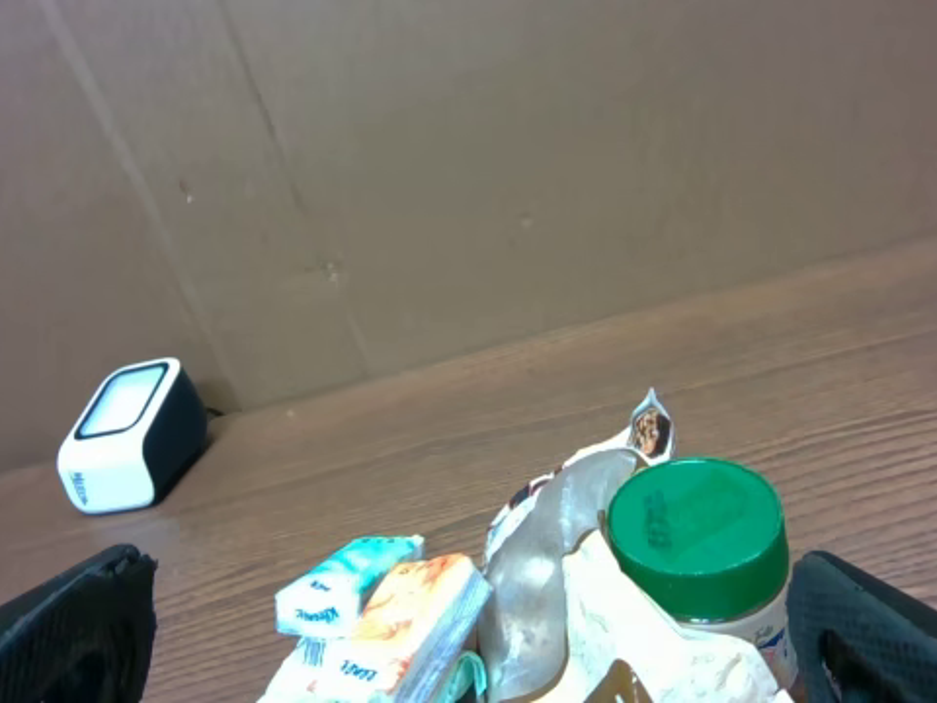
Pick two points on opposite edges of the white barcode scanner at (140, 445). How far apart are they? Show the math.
Real size ≈ 10.9 cm
Opposite edges: (90, 402), (179, 479)
Size in the image = √((179 − 90)² + (479 − 402)²) = 118 px
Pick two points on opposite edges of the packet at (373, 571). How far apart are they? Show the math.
Real size ≈ 8.8 cm
Opposite edges: (283, 633), (423, 537)
Size in the image = √((423 − 283)² + (633 − 537)²) = 170 px
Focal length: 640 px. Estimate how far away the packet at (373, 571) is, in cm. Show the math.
Distance = focal length × real size ÷ size in the image = 640 × 8.8 ÷ 170 = 33.1 cm
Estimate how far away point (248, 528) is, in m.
0.466
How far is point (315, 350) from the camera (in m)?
0.644
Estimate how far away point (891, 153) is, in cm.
55.7
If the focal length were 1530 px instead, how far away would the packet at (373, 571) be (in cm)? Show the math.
Distance = focal length × real size ÷ size in the image = 1530 × 8.8 ÷ 170 = 79.2 cm
